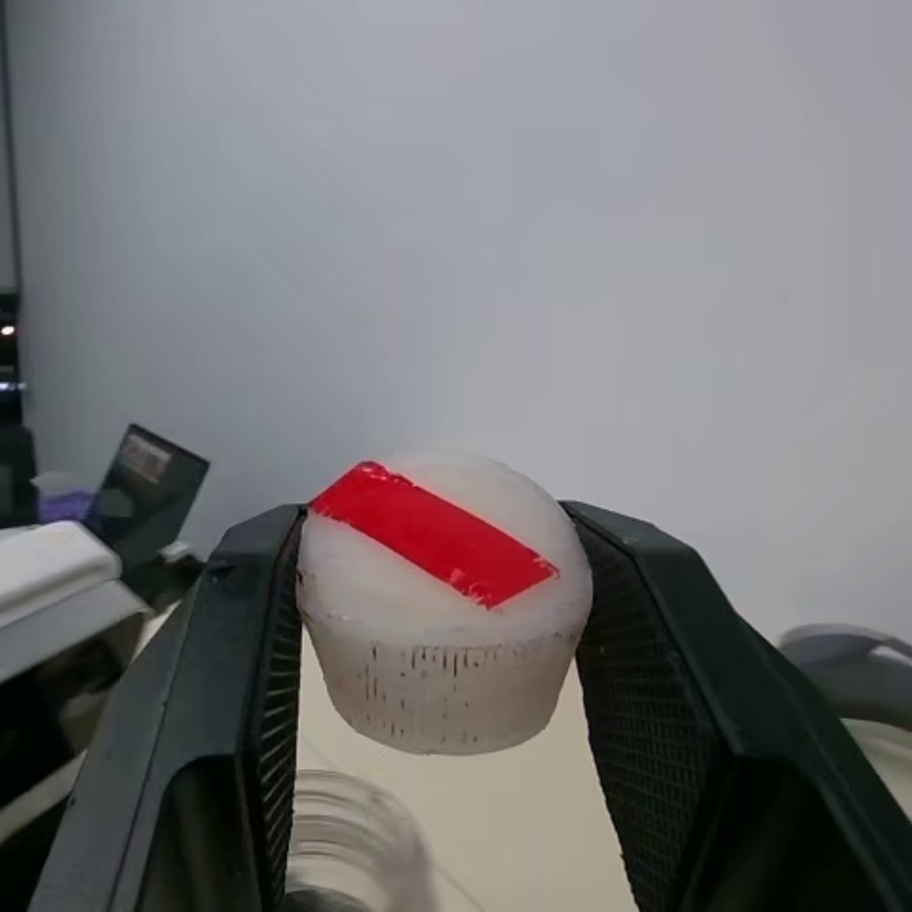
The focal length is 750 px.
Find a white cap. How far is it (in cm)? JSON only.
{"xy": [443, 597], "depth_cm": 7.8}
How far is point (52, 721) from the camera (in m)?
0.13
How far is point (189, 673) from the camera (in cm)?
6.5
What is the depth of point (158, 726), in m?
0.06
